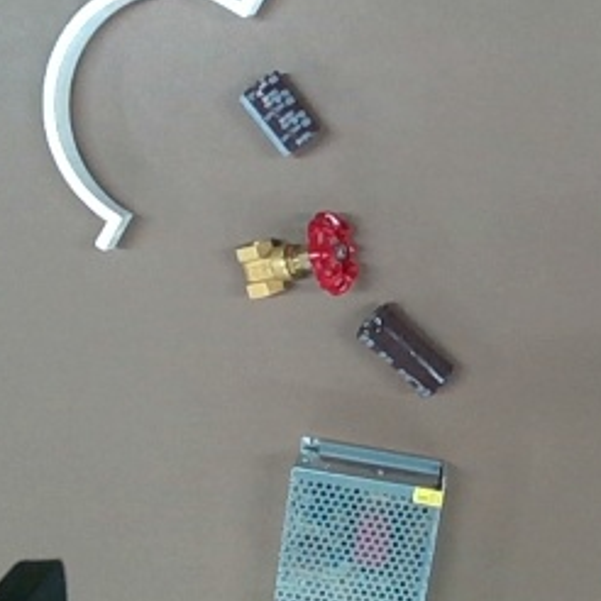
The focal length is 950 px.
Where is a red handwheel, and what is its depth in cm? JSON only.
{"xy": [331, 235], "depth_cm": 57.5}
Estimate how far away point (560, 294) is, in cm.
61.7
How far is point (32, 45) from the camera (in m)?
0.603
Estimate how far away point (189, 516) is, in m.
0.655
